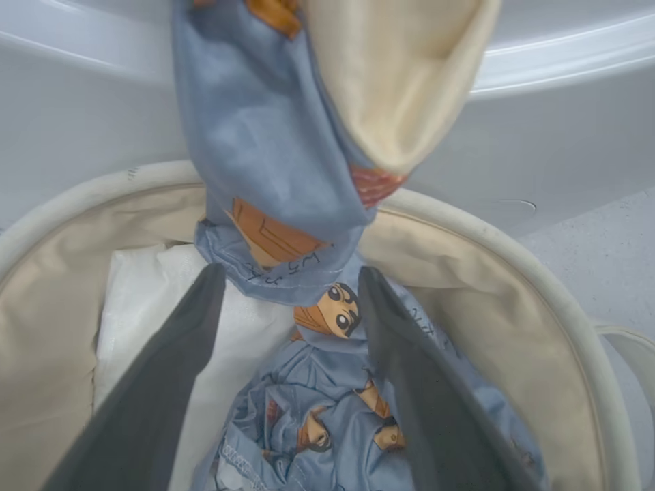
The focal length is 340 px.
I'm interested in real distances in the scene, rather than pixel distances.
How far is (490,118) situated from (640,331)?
1.769 feet

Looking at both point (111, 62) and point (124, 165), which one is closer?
point (111, 62)

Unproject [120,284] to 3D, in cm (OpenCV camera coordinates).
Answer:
(-13.4, 2.6, 20.6)

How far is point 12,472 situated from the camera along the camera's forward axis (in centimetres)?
15.2

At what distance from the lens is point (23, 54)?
105mm

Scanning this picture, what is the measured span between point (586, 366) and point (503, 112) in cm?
12.6

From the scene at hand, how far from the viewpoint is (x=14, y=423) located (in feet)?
0.52

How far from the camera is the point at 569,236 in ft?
1.69

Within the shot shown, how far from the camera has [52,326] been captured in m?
0.18

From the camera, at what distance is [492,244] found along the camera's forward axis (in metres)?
0.17

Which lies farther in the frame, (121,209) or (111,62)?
(121,209)

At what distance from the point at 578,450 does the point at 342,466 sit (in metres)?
0.12

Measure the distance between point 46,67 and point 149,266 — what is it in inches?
4.79

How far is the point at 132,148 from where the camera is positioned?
15.6 centimetres

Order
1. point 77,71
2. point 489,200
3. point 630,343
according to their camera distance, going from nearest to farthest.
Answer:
point 77,71, point 489,200, point 630,343

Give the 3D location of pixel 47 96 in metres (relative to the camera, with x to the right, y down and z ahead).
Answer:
(-0.112, -0.060, 0.121)

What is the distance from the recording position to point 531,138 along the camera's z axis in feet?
0.58

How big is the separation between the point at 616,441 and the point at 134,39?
0.27 m

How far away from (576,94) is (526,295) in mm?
96

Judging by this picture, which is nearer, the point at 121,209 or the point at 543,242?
the point at 121,209

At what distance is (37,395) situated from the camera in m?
0.17

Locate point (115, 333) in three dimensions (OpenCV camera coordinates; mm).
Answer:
(-128, 54, 193)

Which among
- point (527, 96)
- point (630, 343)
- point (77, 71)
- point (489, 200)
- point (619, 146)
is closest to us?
point (77, 71)
